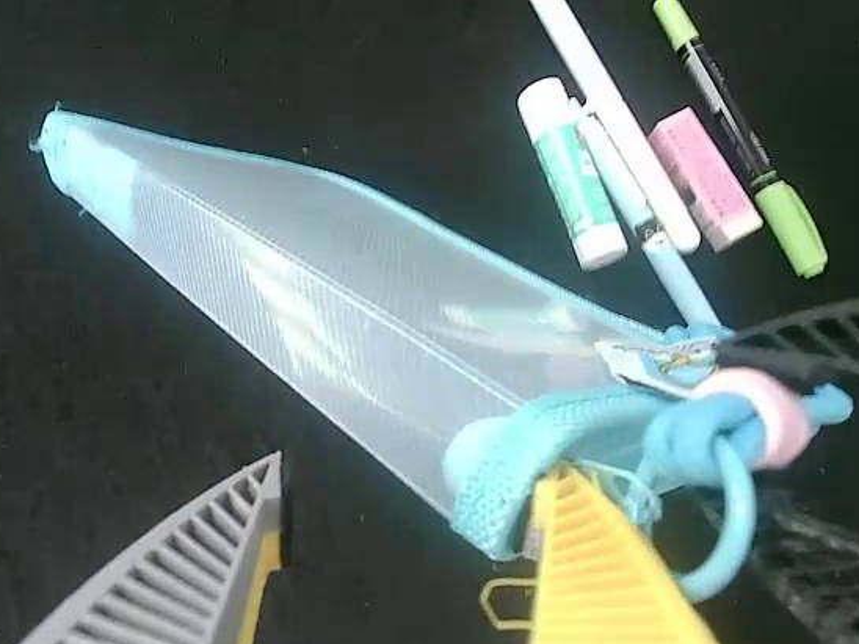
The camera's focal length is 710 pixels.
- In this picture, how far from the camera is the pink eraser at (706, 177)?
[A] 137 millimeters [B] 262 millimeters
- [B]
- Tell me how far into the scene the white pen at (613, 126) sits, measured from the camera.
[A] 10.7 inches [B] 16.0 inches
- [A]
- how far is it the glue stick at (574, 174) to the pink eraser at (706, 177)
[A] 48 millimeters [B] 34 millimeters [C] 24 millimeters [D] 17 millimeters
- [A]
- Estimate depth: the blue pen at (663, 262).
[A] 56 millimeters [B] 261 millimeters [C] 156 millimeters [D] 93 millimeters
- [B]
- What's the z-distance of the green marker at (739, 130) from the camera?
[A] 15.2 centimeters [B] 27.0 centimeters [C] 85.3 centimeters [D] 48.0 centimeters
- [B]
